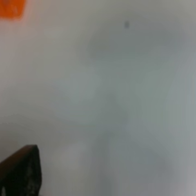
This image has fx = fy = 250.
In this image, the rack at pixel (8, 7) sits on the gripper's left.
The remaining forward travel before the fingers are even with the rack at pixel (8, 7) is 11.9 inches.
